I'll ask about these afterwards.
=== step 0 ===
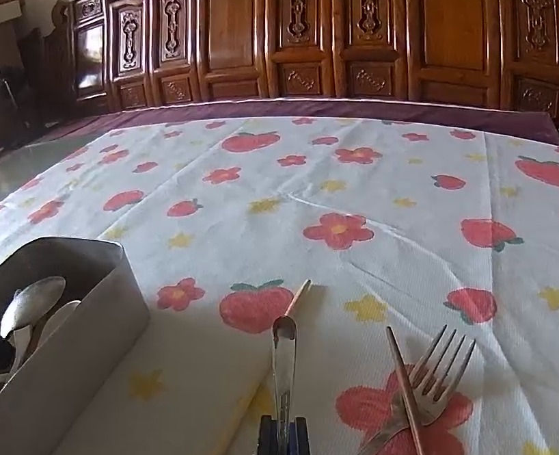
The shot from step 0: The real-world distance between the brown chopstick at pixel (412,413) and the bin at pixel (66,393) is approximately 18 centimetres.
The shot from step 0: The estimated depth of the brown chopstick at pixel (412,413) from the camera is 18 centimetres.
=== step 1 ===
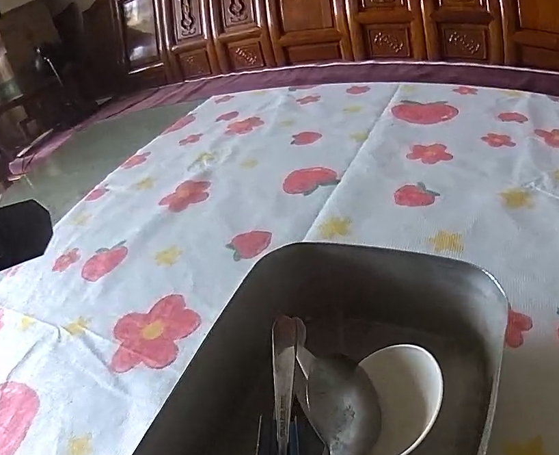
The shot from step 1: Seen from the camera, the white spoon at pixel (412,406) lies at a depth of 16 centimetres.
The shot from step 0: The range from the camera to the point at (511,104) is 102 centimetres.
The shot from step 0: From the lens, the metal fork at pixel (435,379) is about 20 centimetres away.
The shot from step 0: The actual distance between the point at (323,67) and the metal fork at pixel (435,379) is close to 118 centimetres.
